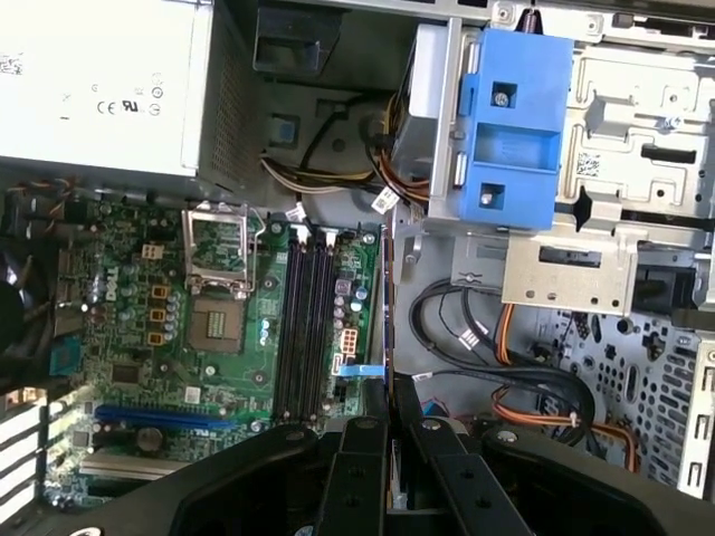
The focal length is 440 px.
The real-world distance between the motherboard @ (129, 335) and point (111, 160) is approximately 190 millimeters.
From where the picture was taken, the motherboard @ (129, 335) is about 343 millimeters away.
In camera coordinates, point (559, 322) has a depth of 350 millimeters.
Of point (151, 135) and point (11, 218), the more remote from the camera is point (11, 218).
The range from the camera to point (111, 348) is 344 millimeters.
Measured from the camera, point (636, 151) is 199 millimeters away.
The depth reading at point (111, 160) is 197 millimeters.
